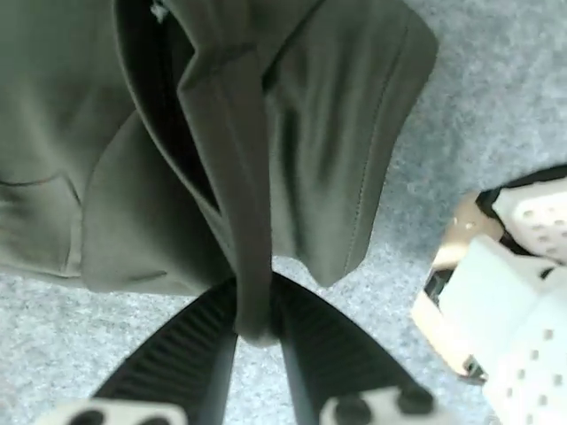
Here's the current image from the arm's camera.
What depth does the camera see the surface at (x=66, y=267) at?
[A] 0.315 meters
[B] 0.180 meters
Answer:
B
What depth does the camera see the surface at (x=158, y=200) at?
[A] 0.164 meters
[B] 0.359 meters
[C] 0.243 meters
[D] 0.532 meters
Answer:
A
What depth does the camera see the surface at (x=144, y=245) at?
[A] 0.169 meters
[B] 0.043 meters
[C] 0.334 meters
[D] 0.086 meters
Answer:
A
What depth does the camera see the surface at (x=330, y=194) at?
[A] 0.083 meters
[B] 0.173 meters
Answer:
B
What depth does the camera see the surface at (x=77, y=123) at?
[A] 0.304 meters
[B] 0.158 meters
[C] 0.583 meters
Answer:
B
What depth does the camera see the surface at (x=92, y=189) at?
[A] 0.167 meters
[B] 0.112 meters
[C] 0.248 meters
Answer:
A
